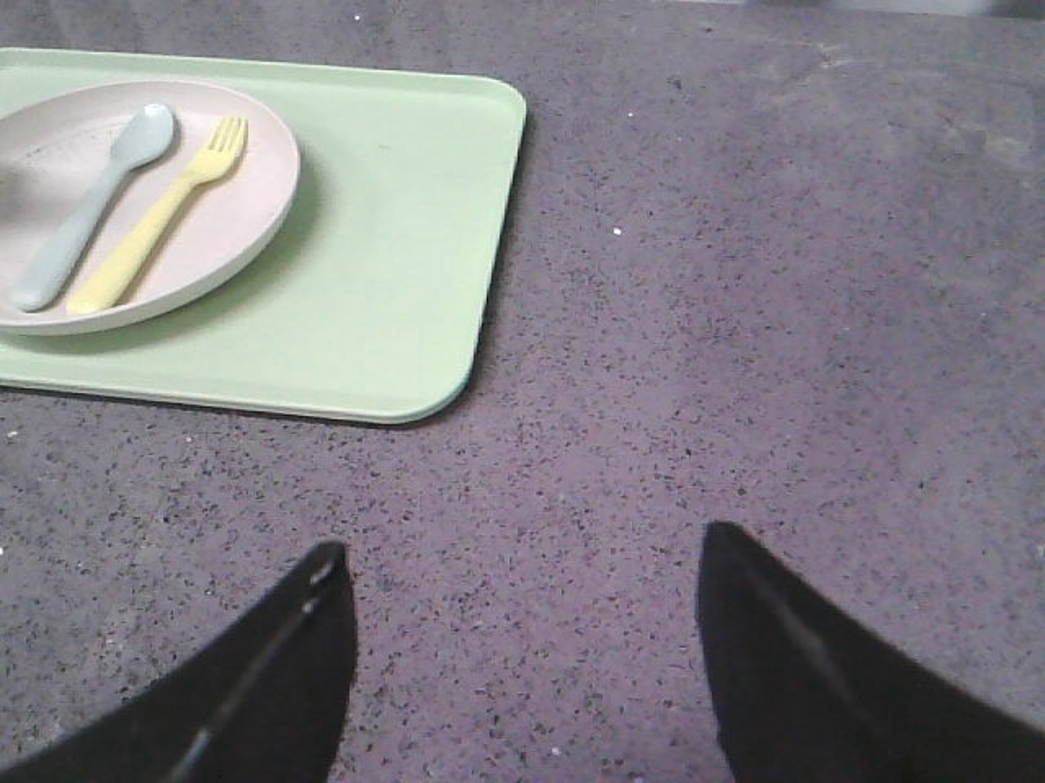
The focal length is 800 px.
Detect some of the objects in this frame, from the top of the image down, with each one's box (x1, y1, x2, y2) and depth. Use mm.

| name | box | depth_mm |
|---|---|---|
| light green tray | [0, 49, 526, 422] | 398 |
| yellow fork | [67, 117, 247, 315] | 472 |

